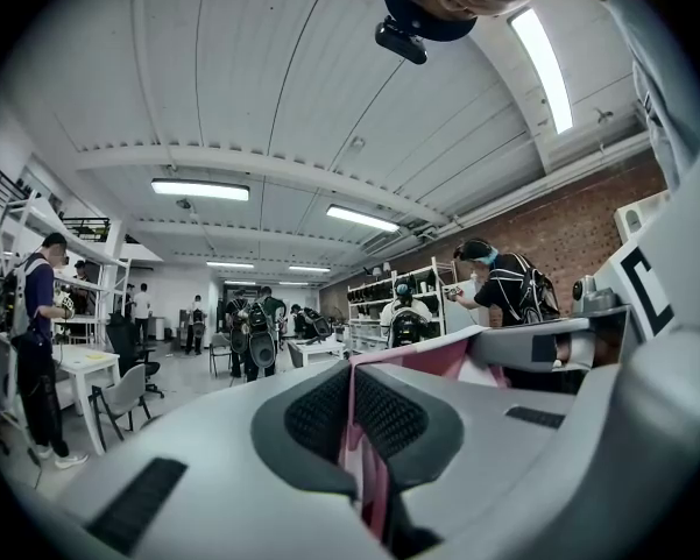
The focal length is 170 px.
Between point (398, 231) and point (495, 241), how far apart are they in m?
1.69

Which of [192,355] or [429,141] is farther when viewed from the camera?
[192,355]

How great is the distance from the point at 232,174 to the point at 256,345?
7.005 ft

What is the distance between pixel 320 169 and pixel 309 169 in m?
0.15

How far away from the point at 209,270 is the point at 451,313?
5749 millimetres

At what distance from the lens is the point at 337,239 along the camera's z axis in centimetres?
392.9

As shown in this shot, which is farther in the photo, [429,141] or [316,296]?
[316,296]

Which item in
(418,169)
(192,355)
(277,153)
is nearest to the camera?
(277,153)

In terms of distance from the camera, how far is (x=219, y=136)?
1.16 metres

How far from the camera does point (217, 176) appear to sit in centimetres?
165.6

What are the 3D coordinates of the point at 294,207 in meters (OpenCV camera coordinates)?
(-0.891, -1.152, 2.592)

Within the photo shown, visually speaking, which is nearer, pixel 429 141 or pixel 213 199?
pixel 429 141

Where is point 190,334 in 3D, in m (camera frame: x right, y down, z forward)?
(-4.353, 1.542, 3.704)

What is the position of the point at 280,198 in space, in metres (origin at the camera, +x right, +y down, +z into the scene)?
(-1.025, -1.195, 2.318)

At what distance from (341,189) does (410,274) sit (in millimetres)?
1888

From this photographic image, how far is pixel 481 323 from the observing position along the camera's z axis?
6.840 ft

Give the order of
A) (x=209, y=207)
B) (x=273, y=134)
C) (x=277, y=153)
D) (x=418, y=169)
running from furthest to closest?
(x=209, y=207)
(x=418, y=169)
(x=277, y=153)
(x=273, y=134)

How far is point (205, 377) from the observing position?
2.37 meters

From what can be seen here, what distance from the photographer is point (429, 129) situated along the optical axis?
1.31 metres

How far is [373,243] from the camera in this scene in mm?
3741

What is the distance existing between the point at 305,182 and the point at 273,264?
3.21m

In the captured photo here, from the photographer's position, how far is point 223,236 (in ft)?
10.07

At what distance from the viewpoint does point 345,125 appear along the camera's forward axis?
129.9 cm
